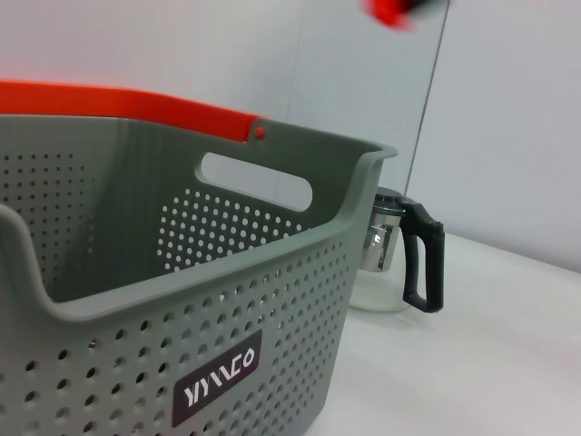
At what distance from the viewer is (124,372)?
190mm

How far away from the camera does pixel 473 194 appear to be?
3.048 feet

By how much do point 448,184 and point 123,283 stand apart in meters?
0.631

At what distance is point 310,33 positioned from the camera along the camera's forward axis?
0.642 m

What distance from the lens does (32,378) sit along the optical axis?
0.530ft

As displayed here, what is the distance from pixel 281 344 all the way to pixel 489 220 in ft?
2.390

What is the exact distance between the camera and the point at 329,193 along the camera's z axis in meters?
0.397

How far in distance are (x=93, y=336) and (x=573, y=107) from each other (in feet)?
2.762

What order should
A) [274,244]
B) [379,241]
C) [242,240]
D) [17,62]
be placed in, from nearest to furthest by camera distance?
1. [274,244]
2. [17,62]
3. [242,240]
4. [379,241]

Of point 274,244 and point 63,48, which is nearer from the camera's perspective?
point 274,244

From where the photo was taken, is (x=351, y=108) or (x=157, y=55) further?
(x=351, y=108)

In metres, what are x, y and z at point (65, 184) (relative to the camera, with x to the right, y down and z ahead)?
(-0.172, -0.029, 0.438)

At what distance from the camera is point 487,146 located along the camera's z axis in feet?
2.963

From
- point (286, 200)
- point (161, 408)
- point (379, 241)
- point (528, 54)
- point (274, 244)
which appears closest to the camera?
point (161, 408)

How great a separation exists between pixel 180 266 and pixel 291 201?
263 mm

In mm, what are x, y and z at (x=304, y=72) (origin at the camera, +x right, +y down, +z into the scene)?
(23, -177, 655)

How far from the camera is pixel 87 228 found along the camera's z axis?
18.32 inches

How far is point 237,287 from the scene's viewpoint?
229 millimetres

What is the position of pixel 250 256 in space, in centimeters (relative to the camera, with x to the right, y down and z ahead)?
(-1.4, 1.4, 22.7)

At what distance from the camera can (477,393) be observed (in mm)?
461

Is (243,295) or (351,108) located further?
(351,108)

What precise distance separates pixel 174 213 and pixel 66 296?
0.113 meters

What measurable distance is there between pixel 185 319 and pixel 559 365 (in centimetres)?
45.6
